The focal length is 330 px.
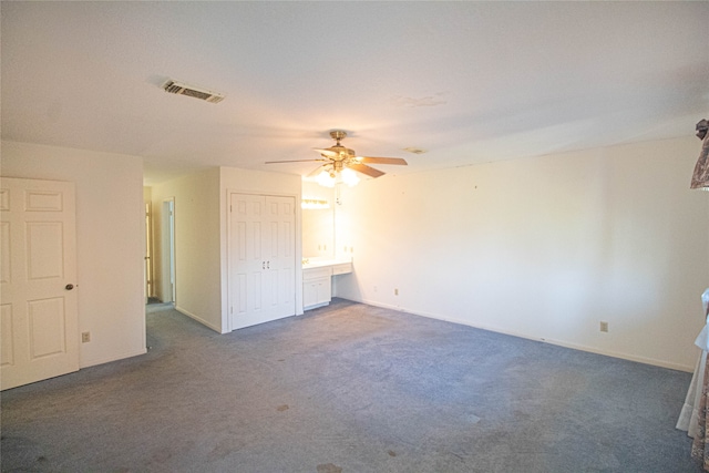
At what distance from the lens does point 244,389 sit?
316cm

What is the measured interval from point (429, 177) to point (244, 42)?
4282 mm

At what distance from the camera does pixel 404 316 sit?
5660 mm

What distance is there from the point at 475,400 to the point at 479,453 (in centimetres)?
72

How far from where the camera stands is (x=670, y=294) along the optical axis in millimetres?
3607

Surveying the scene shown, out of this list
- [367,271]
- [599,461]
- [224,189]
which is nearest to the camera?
[599,461]

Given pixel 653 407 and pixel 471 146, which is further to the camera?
pixel 471 146

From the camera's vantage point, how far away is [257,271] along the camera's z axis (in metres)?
5.20

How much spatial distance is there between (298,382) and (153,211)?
212 inches

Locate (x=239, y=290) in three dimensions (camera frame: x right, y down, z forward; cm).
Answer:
(-172, 81, 498)

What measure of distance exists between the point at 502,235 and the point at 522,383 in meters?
2.18

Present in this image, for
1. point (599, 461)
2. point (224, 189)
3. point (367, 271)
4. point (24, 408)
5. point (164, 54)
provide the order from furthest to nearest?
1. point (367, 271)
2. point (224, 189)
3. point (24, 408)
4. point (599, 461)
5. point (164, 54)

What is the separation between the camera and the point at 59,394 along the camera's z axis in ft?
10.1

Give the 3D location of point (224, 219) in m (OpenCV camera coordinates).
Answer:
(-1.88, -0.24, 4.79)

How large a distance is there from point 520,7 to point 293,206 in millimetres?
4628

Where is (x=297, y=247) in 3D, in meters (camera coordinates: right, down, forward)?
(-0.98, 0.19, 5.71)

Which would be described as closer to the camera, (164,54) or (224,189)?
(164,54)

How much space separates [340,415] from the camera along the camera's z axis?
2.72 meters

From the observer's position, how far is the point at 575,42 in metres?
1.67

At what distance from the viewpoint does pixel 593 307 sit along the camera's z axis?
160 inches

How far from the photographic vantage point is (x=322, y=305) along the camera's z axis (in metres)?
6.31

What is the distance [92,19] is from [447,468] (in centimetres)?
306

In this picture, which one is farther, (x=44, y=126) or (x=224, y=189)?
(x=224, y=189)
